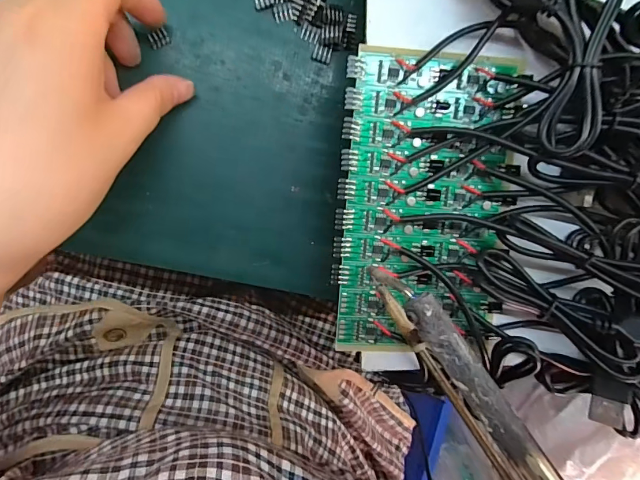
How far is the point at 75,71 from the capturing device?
5.25 inches

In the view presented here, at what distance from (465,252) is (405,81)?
8.6 centimetres

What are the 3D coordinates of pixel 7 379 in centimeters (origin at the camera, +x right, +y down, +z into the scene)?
(-22.6, 10.1, 27.1)

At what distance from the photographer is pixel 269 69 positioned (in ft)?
0.689

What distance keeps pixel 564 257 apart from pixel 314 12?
0.168m

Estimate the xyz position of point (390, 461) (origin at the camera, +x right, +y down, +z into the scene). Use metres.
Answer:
(0.063, 0.201, 0.375)

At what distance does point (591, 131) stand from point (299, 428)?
0.820 ft

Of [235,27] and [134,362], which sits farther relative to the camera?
[134,362]

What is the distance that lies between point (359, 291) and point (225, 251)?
0.076 m

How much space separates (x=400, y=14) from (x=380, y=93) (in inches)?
1.40

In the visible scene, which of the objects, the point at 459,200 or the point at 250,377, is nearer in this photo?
the point at 459,200

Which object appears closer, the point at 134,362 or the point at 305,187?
the point at 305,187

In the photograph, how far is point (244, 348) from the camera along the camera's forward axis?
1.038 ft

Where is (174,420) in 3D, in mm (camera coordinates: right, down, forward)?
(-93, 116, 251)

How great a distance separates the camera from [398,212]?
0.644ft

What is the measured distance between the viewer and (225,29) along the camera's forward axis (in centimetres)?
20.4

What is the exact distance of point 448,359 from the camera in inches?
6.22

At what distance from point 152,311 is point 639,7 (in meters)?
0.310

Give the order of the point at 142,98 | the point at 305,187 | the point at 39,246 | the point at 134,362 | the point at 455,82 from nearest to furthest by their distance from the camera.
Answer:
the point at 39,246
the point at 142,98
the point at 455,82
the point at 305,187
the point at 134,362

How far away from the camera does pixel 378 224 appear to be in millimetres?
195

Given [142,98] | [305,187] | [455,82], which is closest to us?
[142,98]

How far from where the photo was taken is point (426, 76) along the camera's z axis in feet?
0.625

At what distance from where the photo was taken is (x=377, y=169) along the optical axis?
192mm
